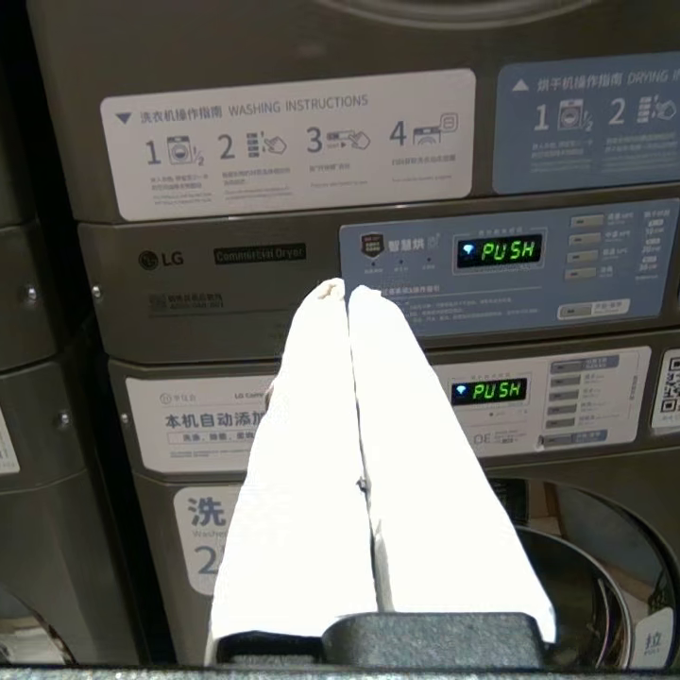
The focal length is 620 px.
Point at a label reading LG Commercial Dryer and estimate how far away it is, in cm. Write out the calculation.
Location: (337, 143)
Endpoints: (110, 160), (473, 132)
Size in pixels = √((473 − 110)² + (160 − 132)²) = 364 px
True size ≈ 28.5 cm
Distance = focal length × true size / size in pixels = 620 × 28.5 / 364 = 48.5 cm
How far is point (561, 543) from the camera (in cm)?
66.8
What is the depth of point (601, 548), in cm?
67.0
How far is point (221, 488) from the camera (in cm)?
62.3
